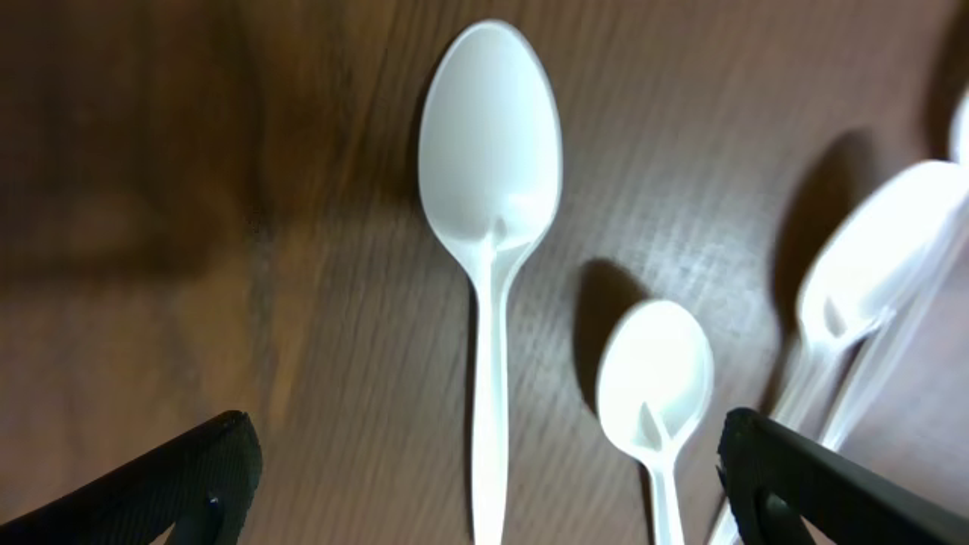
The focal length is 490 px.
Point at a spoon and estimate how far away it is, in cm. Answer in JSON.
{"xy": [654, 391], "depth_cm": 16.0}
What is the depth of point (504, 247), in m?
0.14
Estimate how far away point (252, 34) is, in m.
0.11
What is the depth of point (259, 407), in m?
0.14
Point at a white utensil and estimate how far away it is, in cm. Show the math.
Location: (866, 271)
Edge pixels: (792, 372), (948, 164)
Span in pixels = √((948 - 792)² + (372 - 164)²) = 260 px
Physical span ≈ 7.8 cm
Depth = focal length × physical span / span in pixels = 490 × 7.8 / 260 = 14.7 cm
